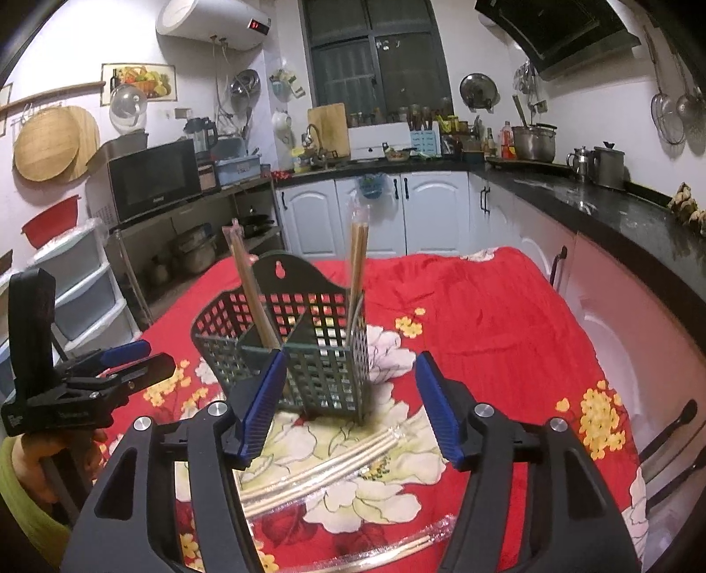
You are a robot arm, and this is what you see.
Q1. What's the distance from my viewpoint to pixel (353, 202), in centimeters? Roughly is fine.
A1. It's about 163 centimeters away.

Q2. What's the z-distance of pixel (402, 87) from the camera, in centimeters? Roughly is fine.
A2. Roughly 170 centimeters from the viewpoint.

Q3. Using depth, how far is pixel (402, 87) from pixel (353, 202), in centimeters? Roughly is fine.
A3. Straight line: 116 centimeters.

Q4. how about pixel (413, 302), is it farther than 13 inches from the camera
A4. Yes.

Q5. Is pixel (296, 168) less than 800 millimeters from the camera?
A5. No.

